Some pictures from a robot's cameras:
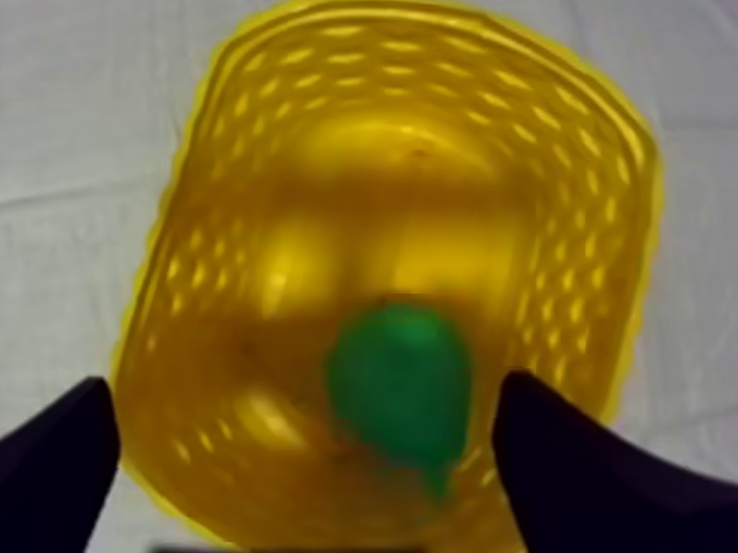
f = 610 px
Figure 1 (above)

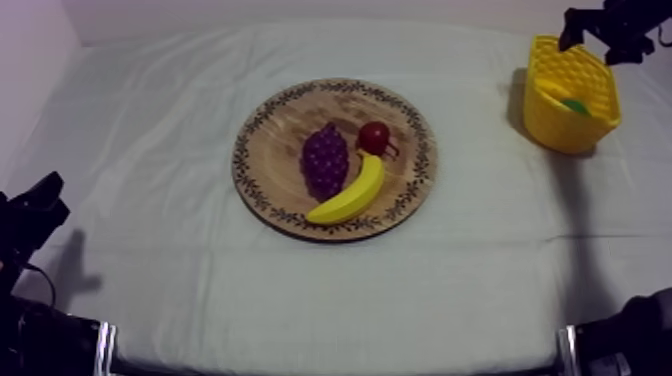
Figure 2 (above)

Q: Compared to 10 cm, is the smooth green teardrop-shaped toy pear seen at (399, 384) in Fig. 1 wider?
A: No
